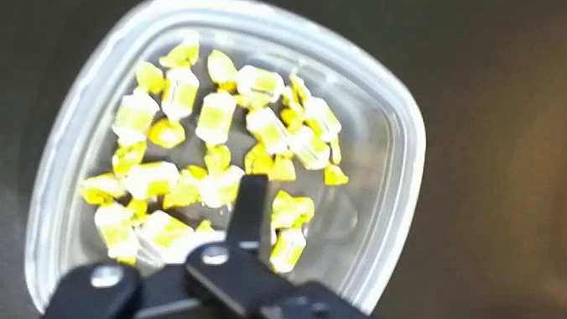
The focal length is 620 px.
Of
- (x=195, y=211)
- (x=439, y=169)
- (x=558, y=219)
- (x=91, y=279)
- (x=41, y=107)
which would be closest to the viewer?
(x=91, y=279)

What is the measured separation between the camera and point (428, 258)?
0.39 meters

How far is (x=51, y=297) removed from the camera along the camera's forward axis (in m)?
0.11

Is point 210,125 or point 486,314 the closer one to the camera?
point 210,125

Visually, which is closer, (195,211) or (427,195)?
(195,211)

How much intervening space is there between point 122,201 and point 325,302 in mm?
251

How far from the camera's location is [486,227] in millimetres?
400

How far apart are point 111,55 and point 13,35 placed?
5.6 centimetres

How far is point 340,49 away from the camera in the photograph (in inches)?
11.83

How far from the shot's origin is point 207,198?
0.33 m

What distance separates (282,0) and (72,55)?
0.11 meters

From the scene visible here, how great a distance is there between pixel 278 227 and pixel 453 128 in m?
0.13

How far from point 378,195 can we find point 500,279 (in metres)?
0.14

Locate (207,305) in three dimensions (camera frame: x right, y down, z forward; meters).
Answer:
(-0.013, 0.026, 0.112)

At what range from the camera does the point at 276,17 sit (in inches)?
11.60

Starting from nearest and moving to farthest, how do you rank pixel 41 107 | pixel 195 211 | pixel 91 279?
pixel 91 279 → pixel 41 107 → pixel 195 211

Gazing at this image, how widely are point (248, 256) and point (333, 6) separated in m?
0.25

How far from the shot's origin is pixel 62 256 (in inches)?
11.71

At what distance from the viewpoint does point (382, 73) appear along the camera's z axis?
305mm

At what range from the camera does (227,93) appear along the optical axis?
1.061ft

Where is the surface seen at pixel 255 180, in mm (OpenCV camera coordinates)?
(-7, 5, 154)

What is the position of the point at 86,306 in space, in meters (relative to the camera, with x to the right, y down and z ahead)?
(-0.032, 0.024, 0.102)

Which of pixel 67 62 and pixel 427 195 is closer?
pixel 67 62
